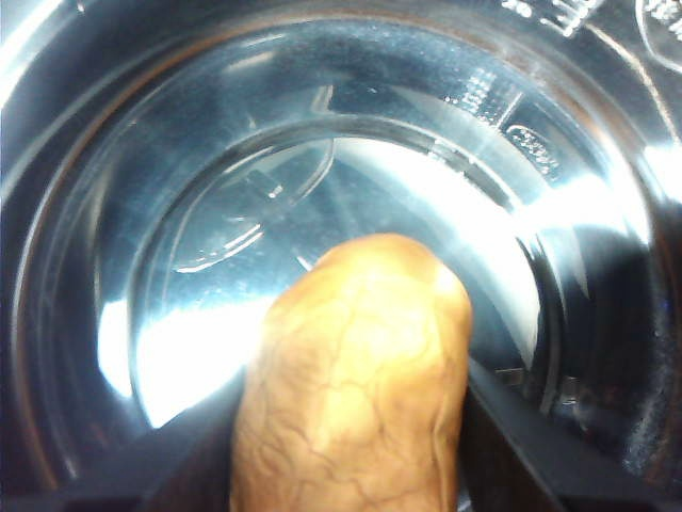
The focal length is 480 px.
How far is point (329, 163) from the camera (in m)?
0.156
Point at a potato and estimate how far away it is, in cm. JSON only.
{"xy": [348, 418], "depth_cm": 8.0}
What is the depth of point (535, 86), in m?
0.126
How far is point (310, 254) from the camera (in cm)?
15.3
